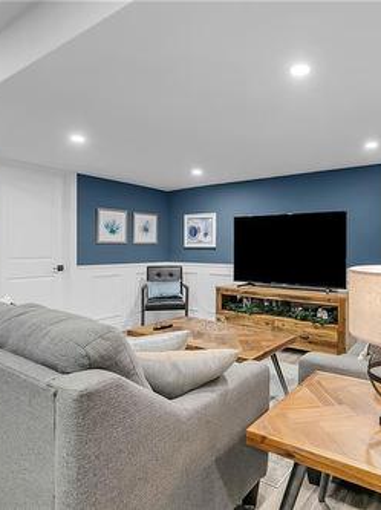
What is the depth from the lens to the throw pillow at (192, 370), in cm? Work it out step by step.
Edge pixels: (136, 361), (237, 357)
Actual size across the line of sight ≈ 37.6 cm
Size in the image = sqrt((237 - 136)^2 + (361 - 357)^2) = 101 px
Focal length ≈ 350 px
Distance = focal length * actual size / size in the image = 350 * 37.6 / 101 = 130.3 cm
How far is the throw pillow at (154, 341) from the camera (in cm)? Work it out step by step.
Edge pixels: (128, 342), (189, 338)
Actual size across the line of sight ≈ 27.9 cm
Size in the image = sqrt((189 - 128)^2 + (342 - 338)^2) = 61 px
Distance = focal length * actual size / size in the image = 350 * 27.9 / 61 = 160.1 cm
